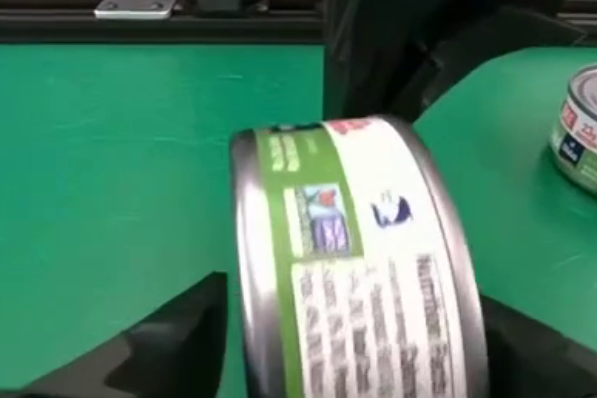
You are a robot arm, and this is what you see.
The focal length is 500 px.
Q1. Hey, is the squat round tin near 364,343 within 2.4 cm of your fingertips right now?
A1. no

